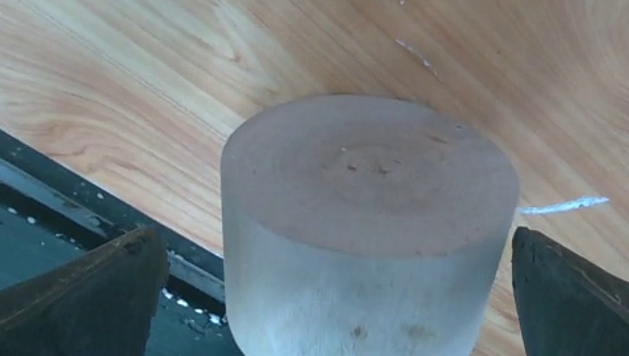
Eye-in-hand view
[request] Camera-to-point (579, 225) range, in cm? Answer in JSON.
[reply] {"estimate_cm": 19.8}
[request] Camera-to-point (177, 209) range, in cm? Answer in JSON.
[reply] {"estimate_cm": 21.9}
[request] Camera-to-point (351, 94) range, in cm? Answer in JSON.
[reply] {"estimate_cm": 17.1}
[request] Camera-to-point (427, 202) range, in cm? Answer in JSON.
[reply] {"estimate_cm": 12.9}
